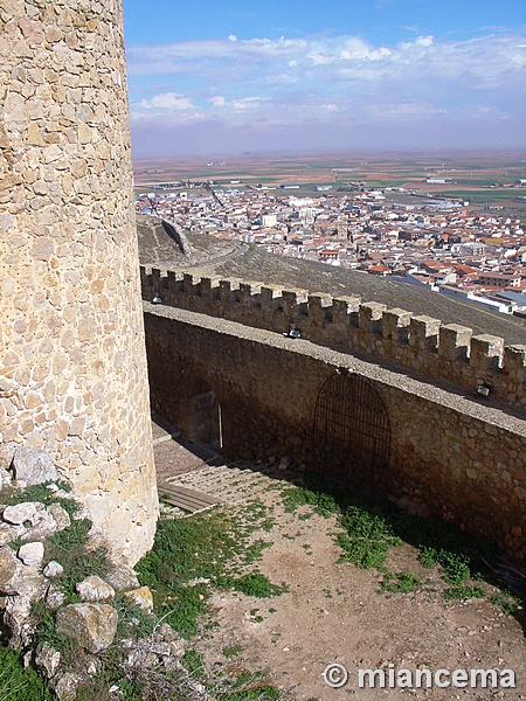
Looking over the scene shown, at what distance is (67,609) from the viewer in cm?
363

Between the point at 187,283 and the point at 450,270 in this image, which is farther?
the point at 450,270

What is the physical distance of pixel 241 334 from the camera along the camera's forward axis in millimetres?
9445

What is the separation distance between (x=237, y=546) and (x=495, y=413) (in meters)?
2.79

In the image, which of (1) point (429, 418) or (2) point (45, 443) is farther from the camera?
(1) point (429, 418)

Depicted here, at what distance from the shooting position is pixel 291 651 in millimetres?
5230

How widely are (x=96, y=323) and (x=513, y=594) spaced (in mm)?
4188

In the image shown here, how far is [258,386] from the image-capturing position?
9.24 m

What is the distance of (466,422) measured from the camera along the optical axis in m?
6.80

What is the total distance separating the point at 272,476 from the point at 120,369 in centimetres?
388

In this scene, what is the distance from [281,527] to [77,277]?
368cm

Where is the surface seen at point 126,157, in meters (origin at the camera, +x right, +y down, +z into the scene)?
(-1.02, -1.45, 5.30)

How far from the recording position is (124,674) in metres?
3.47

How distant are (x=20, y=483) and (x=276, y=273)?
39.2 ft

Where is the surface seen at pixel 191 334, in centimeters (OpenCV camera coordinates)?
(-103, -23, 1012)

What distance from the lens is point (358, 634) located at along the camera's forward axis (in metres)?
5.50

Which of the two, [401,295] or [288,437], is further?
[401,295]

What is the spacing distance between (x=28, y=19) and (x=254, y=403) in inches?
236

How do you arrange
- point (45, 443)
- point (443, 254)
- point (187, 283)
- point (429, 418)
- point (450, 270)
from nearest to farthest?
point (45, 443) → point (429, 418) → point (187, 283) → point (450, 270) → point (443, 254)

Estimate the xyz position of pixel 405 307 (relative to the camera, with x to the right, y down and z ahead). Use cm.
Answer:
(267, -80, 1330)

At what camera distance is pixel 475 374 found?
7.28 m

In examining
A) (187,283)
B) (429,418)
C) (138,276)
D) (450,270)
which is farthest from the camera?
(450,270)

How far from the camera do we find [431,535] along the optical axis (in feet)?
23.1
